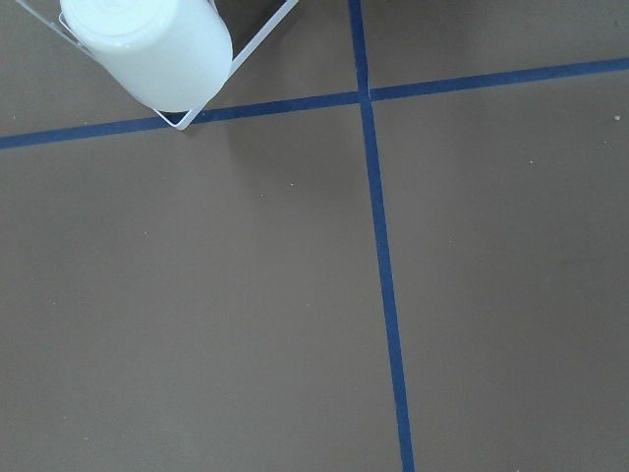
- estimated depth of point (12, 393): 384 mm.
- nearer to lens (point (186, 107) / point (349, 131)): Point (186, 107).
- distance between point (51, 378) and point (392, 256): 302 mm.
- viewer distance to point (392, 256): 371 mm.
- point (56, 448) camera distance: 385 mm.
- depth reading for point (51, 378): 383 mm.
